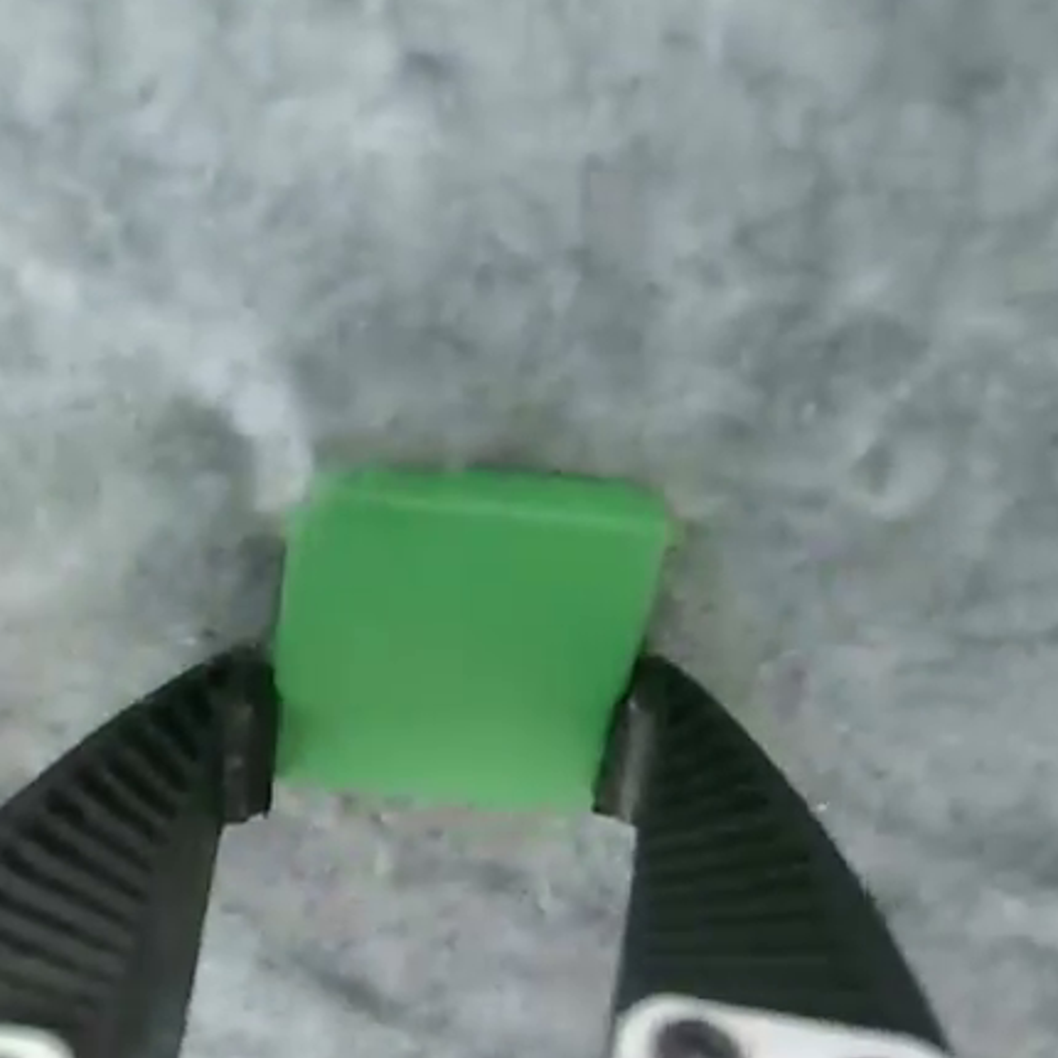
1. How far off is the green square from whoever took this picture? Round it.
4 in.
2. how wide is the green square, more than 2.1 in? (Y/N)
N.
